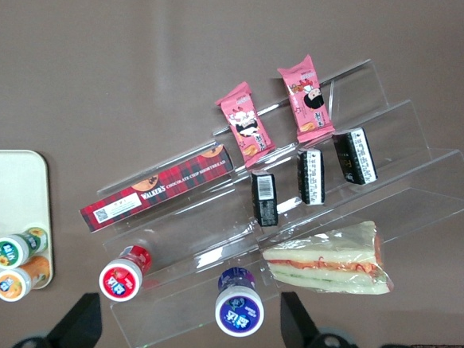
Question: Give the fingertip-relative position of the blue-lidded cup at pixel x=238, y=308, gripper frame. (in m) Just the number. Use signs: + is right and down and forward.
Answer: [0.04, 0.10, 0.18]

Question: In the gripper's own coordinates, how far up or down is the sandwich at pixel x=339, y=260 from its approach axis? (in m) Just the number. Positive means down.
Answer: 0.05

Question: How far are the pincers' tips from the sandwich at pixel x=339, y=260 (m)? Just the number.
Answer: 0.23

